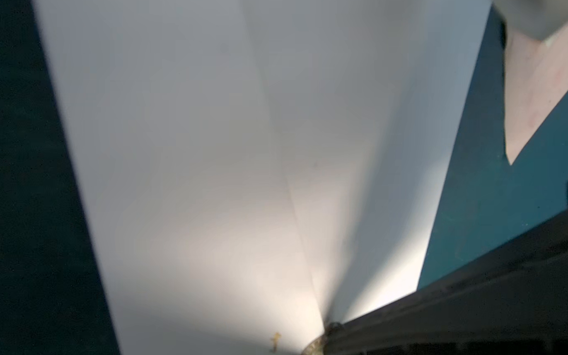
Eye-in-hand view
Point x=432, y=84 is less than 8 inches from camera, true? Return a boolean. true
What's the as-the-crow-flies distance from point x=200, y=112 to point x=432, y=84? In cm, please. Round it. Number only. 7
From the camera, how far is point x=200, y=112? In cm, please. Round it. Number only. 5
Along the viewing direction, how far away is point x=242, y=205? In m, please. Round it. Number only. 0.06
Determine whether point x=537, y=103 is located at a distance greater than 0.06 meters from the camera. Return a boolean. true
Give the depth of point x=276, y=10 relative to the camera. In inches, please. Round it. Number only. 2
